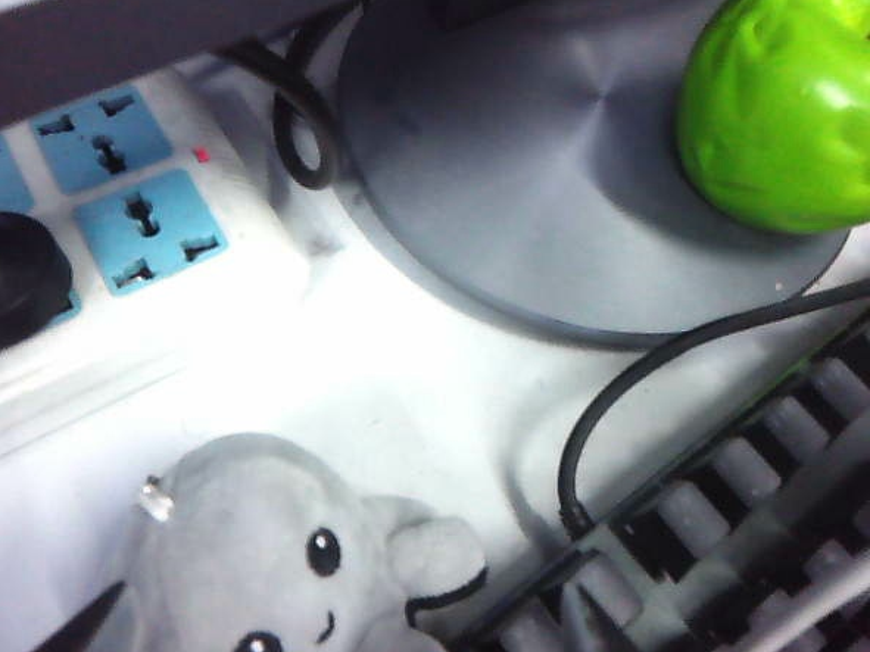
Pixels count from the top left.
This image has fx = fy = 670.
Question: Should the TCP slide left or right to align with the toy at x=262, y=573?
Answer: left

Question: TCP to the monitor stand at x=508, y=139, side/vertical/depth components, in metres? Digits only. Use signs: + is left and down and forward.
Answer: (-0.043, -0.021, 0.179)

Question: Sideways adjustment for the power strip, in metres? Digits only. Positive means left.
Answer: 0.049

